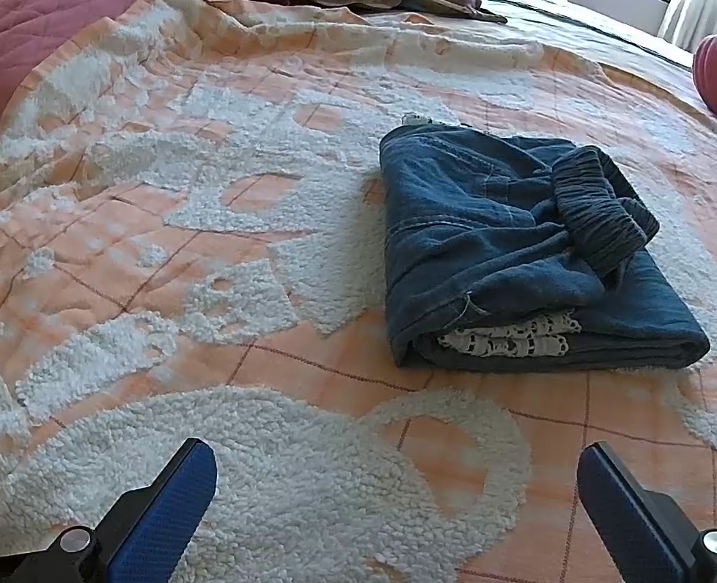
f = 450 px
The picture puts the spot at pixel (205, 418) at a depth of 7 in.
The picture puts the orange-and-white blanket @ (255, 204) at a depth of 11 in.
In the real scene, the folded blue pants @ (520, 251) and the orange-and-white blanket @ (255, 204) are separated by 7 in, point to point.
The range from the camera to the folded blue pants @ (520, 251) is 8 in.
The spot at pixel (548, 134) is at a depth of 16 in.
